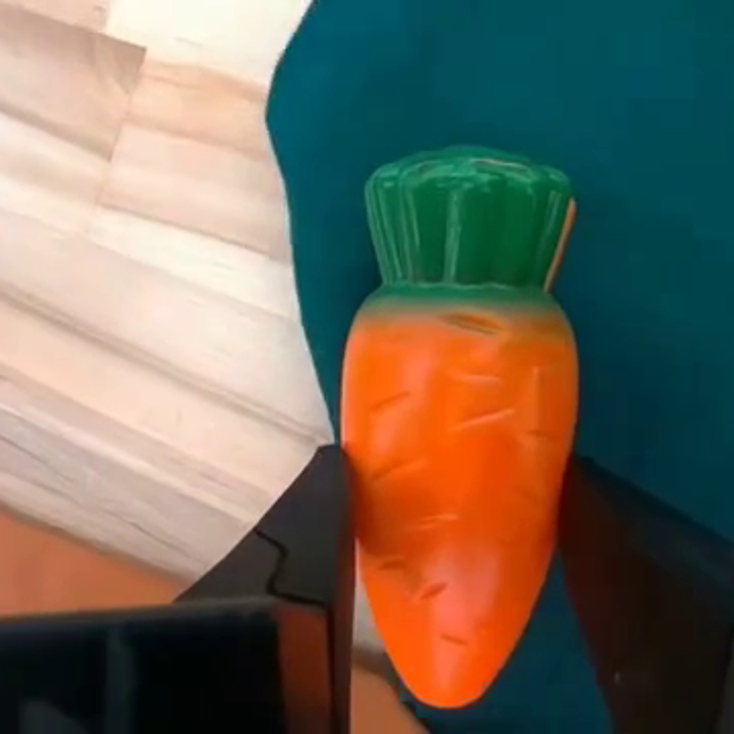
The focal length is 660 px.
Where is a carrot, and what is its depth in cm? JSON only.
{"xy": [461, 349], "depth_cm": 9.4}
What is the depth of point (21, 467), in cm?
16.0
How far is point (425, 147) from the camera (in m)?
0.126
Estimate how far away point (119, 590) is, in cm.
15.1
